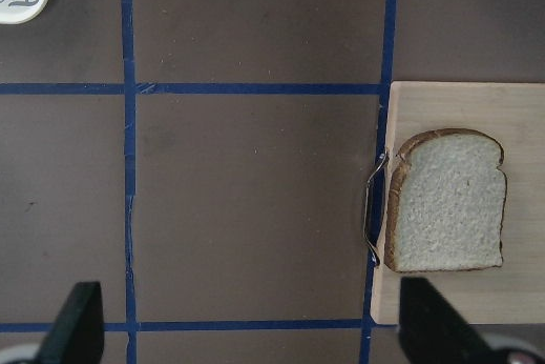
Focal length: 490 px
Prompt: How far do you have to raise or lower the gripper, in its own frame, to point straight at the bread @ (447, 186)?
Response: down 4.1 centimeters

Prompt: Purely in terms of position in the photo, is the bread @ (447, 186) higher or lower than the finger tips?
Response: higher

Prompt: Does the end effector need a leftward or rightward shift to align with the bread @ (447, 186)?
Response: right

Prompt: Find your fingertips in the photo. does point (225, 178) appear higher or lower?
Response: higher

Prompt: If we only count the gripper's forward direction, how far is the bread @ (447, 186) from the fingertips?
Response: 28.2 centimeters

